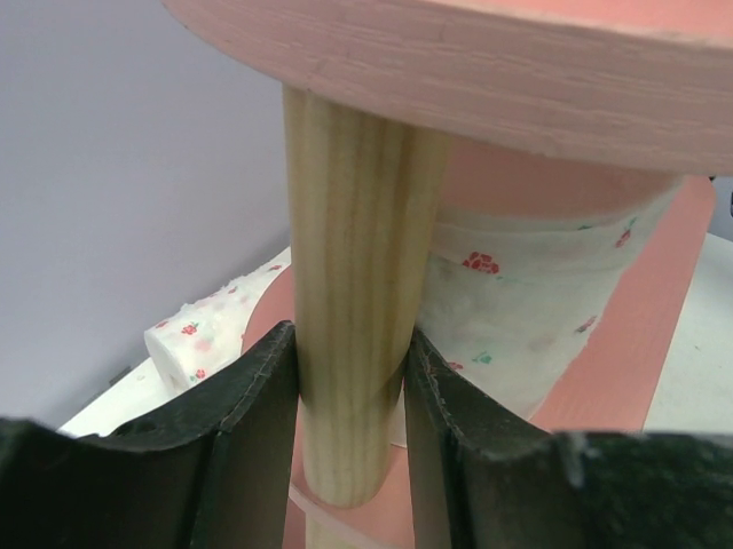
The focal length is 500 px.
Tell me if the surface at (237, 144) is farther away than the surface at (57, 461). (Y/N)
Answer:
Y.
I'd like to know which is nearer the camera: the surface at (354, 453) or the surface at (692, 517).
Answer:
The surface at (692, 517).
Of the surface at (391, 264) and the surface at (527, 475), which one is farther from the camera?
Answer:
The surface at (391, 264).
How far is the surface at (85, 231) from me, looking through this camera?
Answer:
34.1 centimetres.
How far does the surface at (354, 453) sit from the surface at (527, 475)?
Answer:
11.3 centimetres.
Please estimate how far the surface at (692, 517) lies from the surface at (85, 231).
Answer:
38.0 centimetres.
